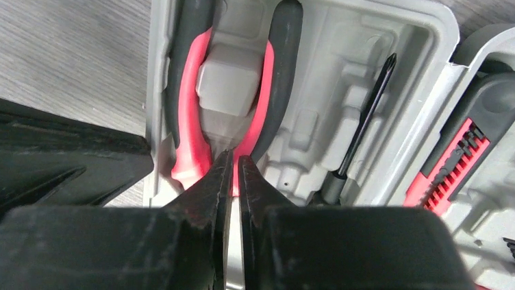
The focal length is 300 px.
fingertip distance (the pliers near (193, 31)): 2.5in
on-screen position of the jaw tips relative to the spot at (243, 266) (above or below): above
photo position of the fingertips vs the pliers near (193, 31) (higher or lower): lower
